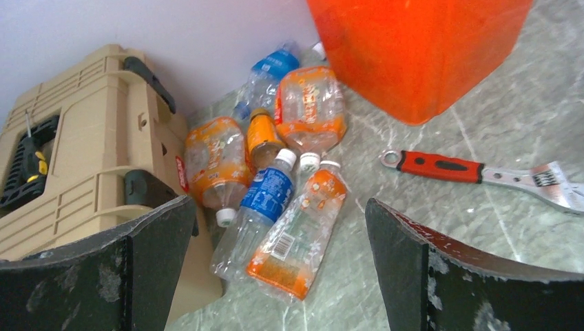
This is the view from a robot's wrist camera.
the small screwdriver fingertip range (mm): 377
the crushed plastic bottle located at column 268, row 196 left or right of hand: left
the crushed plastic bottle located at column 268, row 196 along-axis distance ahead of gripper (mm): 153
